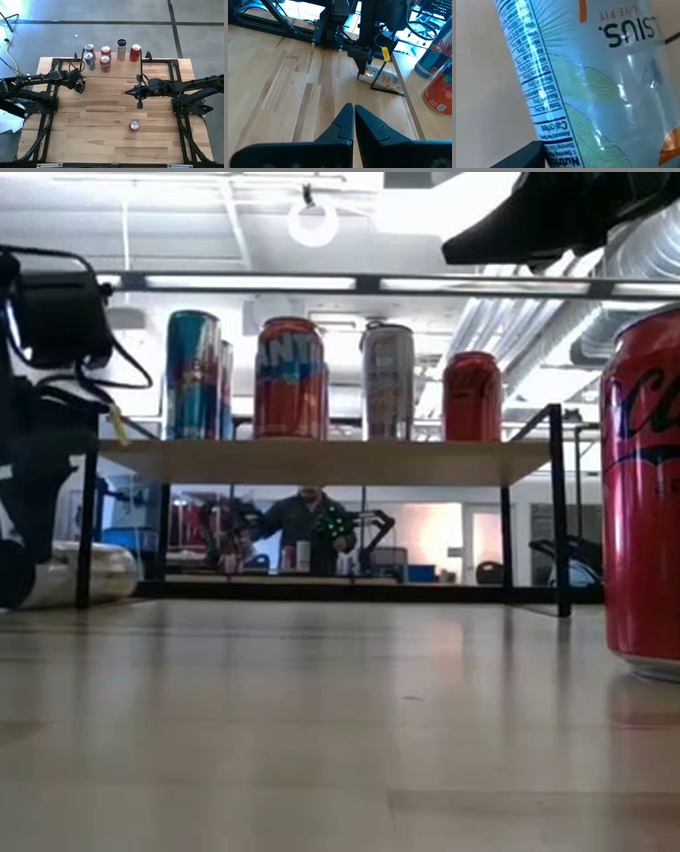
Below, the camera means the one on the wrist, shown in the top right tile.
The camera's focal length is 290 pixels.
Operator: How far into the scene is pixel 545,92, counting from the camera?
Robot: ~9.5cm.
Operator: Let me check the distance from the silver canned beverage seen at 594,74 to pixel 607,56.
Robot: ~0.7cm.
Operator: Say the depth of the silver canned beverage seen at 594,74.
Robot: ~8.9cm.
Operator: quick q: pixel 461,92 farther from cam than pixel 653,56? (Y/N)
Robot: Y.
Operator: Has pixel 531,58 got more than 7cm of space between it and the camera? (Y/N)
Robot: Y.
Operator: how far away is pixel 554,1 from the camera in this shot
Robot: ~9.1cm.
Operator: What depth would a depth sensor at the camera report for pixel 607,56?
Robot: ~8.9cm.
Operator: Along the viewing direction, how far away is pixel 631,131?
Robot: ~8.8cm.
